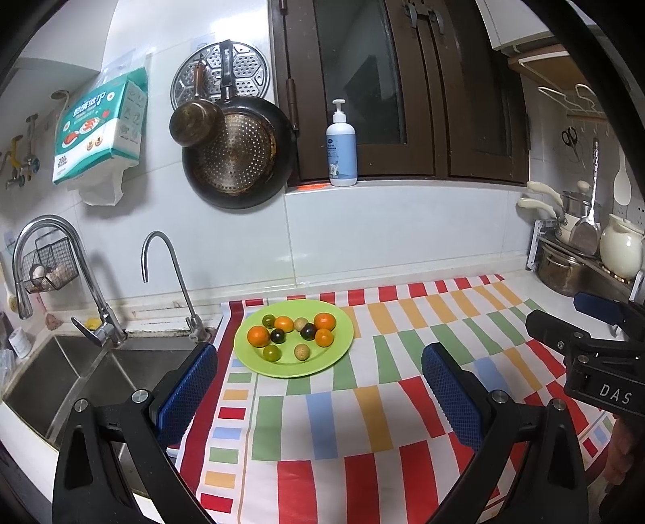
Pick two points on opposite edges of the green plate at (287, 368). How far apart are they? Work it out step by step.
Actual size ≈ 21.6 cm
Edge pixels: (234, 345), (353, 332)
Size in the image = √((353 - 234)² + (345 - 332)²) = 120 px
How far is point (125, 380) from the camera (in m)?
0.376
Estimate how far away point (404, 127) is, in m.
0.492
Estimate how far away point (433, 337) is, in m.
0.411
